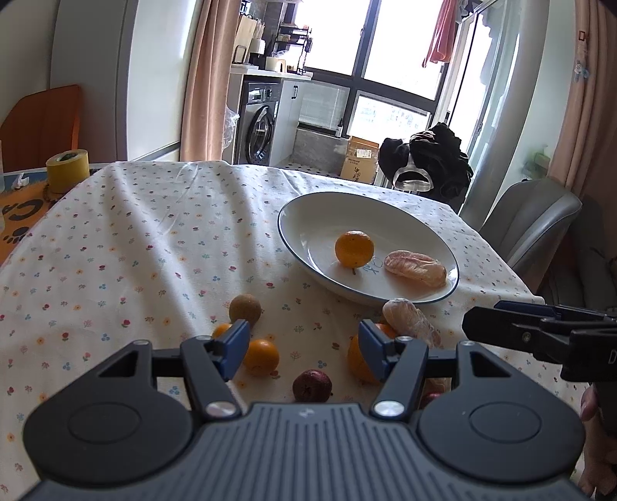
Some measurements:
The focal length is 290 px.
I want the depth gap: how far behind the brown round fruit seen at 244,308 is the yellow tape roll seen at 67,169? Answer in a sentence.
=> Subtracting the depth of the brown round fruit seen at 244,308 from that of the yellow tape roll seen at 67,169 gives 4.1 in.
Quick one: depth of the dark red fruit seen at 311,385? Answer in a sentence.
=> The dark red fruit seen at 311,385 appears at a camera distance of 6.7 in.
Is the white plate seen at 308,208 out past 30 in from the camera?
=> No.
Depth of the peeled citrus seen at 415,268 from the viewer? Answer in a sentence.
=> The distance from the camera to the peeled citrus seen at 415,268 is 11.2 in.
